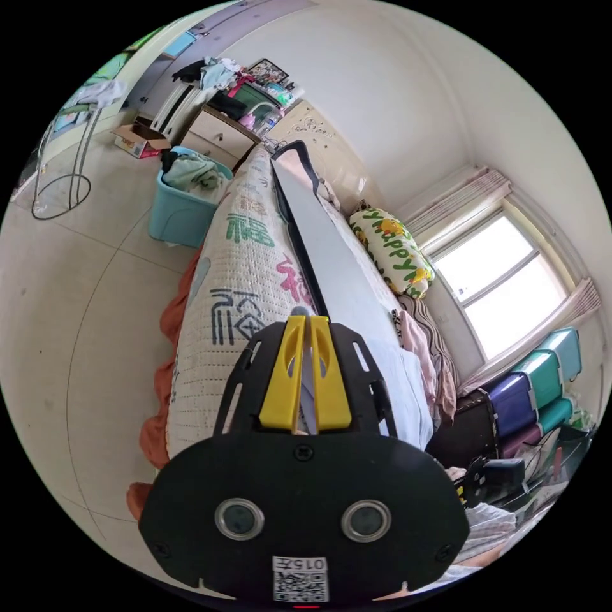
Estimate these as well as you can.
The point at 166,247 is it farther from camera than the point at 316,177?
Options: No | Yes
No
Let me check the distance from the point at 328,221 to the point at 176,405.
Options: 69.0 centimetres | 105.5 centimetres | 161.3 centimetres | 246.8 centimetres
105.5 centimetres
The point at 328,221 or the point at 271,285, which one's closer?
Options: the point at 271,285 | the point at 328,221
the point at 271,285
What is the Euclidean distance between the point at 271,285 and the point at 166,247?
Options: 10.9 centimetres | 21.2 centimetres | 41.3 centimetres | 80.5 centimetres
80.5 centimetres
